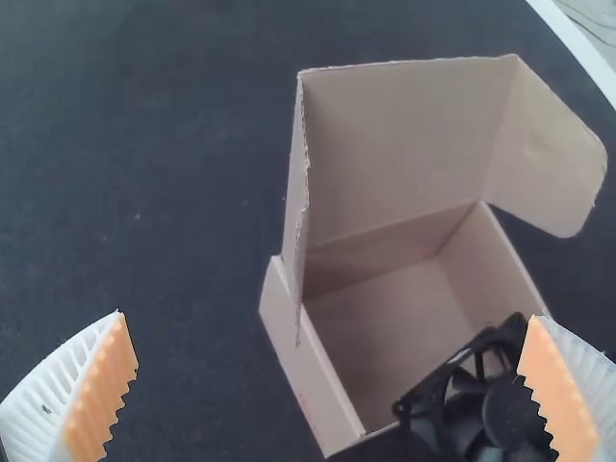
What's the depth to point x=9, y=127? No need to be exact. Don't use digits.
Forty-four centimetres
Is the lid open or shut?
open
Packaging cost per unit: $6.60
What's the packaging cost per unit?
The packaging cost is $6.60 per unit.
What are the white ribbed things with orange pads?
the gripper's fingers
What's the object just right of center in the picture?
a cardboard box
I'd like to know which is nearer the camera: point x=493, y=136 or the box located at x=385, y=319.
Point x=493, y=136
